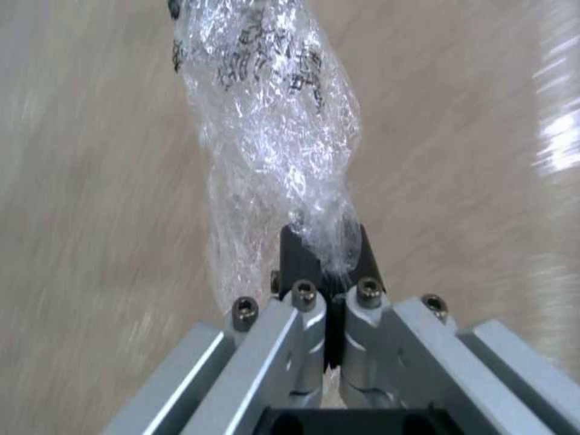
Tell me how far into the scene the surface at x=46, y=224 sits, measured from the camera.
A: 73 cm B: 23 cm C: 41 cm D: 13 cm
Answer:
B
Tell me how far into the scene the surface at x=136, y=119 sits, measured from the camera.
A: 52 cm B: 25 cm C: 18 cm D: 36 cm
Answer:
B
Tell me how far into the scene the surface at x=86, y=252 sits, measured from the camera.
A: 45 cm B: 23 cm C: 88 cm D: 170 cm
Answer:
B
Tell me how far into the scene the surface at x=301, y=177 sits, measured from the camera.
A: 32 cm B: 13 cm C: 20 cm
Answer:
B
